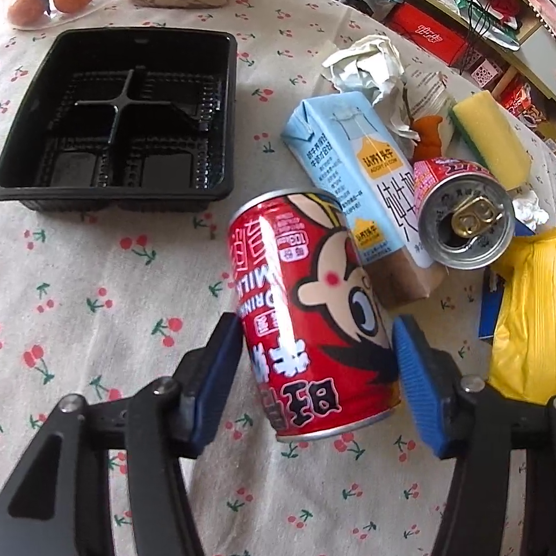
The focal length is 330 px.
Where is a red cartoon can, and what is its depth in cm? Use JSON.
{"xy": [309, 315], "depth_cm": 9.9}
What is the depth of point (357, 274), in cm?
11.1
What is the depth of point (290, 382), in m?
0.09
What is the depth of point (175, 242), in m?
0.14
